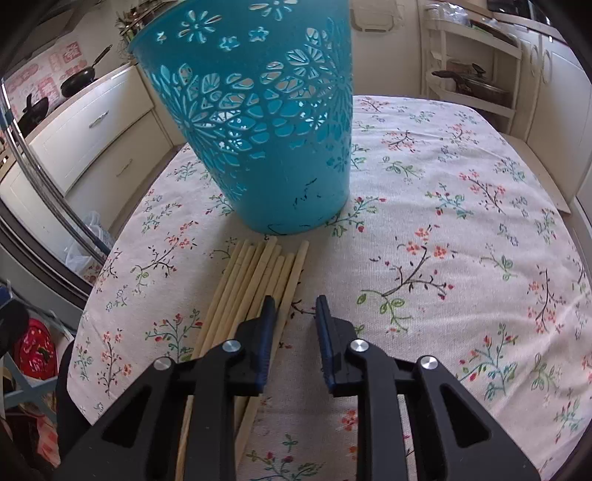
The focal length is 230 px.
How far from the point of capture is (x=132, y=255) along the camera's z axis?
0.190 meters

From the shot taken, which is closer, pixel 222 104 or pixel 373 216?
pixel 222 104

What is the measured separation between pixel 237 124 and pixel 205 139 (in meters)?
0.023

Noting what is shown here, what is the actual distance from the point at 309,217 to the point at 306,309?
62mm

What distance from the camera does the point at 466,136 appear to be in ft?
0.671

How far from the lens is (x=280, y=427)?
0.091 metres

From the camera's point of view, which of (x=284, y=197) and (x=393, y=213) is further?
(x=393, y=213)

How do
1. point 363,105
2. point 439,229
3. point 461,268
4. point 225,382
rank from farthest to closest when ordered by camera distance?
point 363,105, point 439,229, point 461,268, point 225,382

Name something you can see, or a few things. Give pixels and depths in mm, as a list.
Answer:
- tablecloth (462,229): 138 mm
- bin (266,122): 92 mm

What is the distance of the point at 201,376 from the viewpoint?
6.0 cm

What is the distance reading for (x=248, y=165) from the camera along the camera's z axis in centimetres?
11.3

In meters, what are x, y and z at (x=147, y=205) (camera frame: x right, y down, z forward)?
(-0.182, -0.051, 0.233)

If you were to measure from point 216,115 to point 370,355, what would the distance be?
0.118 metres

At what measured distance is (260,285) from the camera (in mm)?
142

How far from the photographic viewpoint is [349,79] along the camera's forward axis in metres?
0.099

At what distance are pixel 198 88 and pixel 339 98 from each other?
0.071 metres

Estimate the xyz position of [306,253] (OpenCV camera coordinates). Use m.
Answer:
(0.007, 0.004, 0.155)

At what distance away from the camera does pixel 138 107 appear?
0.880 metres
